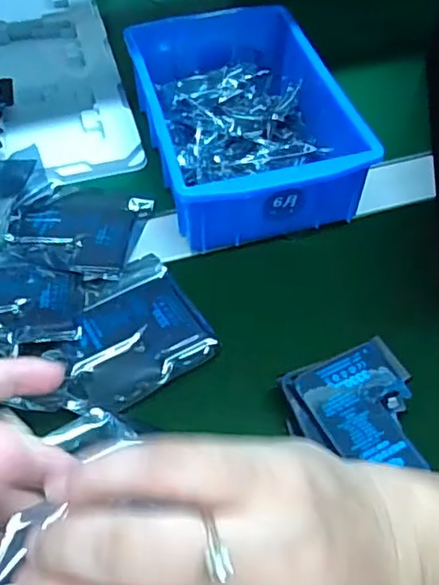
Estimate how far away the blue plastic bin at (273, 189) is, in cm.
44.3
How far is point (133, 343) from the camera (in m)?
0.35
